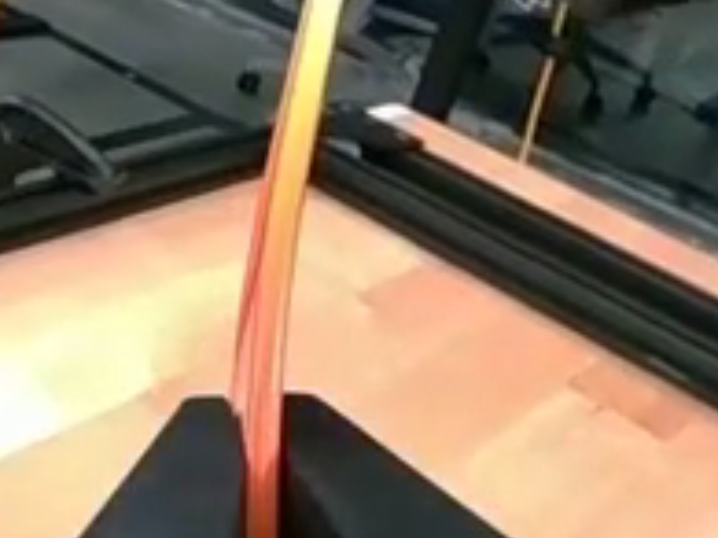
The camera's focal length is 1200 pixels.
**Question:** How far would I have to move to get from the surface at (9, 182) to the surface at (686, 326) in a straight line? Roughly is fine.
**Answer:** 33 cm.

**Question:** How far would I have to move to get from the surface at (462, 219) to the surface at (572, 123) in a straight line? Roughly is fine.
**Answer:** 304 cm.

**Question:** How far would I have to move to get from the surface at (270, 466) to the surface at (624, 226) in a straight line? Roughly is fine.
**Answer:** 67 cm.

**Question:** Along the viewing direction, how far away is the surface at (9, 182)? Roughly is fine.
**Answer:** 54 cm.

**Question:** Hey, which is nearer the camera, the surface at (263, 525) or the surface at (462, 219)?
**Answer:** The surface at (263, 525).

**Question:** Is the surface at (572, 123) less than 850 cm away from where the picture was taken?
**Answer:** Yep.

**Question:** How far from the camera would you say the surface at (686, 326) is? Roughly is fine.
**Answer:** 60 cm.

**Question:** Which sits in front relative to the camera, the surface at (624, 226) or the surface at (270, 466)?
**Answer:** The surface at (270, 466).

